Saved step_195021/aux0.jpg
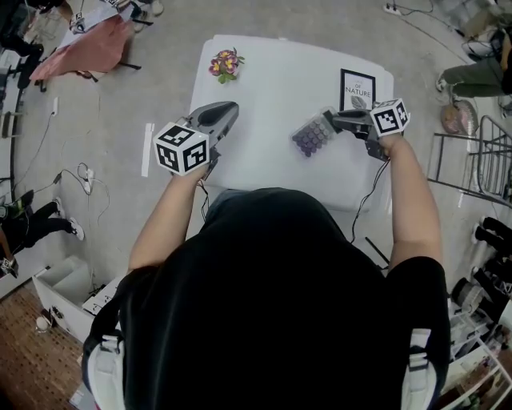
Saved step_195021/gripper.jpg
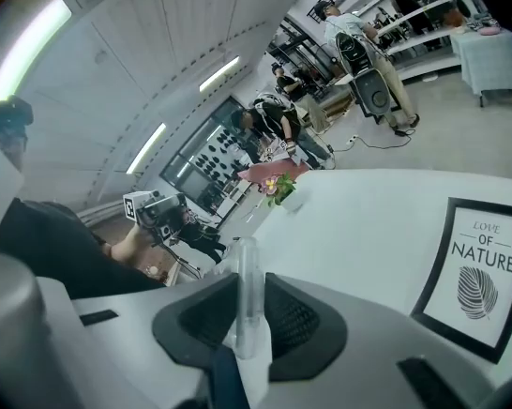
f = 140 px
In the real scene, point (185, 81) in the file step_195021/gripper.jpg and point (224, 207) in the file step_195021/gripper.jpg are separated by 3.41 meters, point to point.
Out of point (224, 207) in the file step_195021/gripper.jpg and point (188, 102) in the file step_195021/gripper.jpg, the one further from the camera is point (224, 207) in the file step_195021/gripper.jpg.
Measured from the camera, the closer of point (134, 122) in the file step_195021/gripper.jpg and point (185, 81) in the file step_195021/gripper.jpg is point (134, 122) in the file step_195021/gripper.jpg.
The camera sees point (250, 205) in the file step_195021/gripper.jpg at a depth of 3.63 meters.
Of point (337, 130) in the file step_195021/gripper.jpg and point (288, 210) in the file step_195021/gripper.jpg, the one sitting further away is point (337, 130) in the file step_195021/gripper.jpg.
